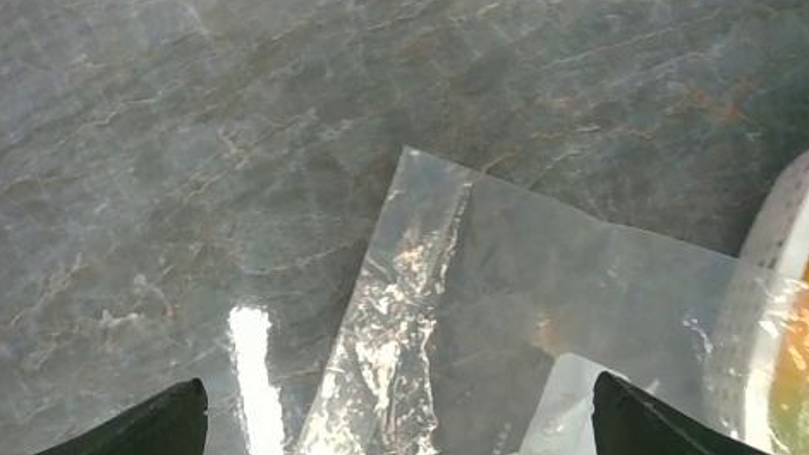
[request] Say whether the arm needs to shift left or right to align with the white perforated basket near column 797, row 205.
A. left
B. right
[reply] B
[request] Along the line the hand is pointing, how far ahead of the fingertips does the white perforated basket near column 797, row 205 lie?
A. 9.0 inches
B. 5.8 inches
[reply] B
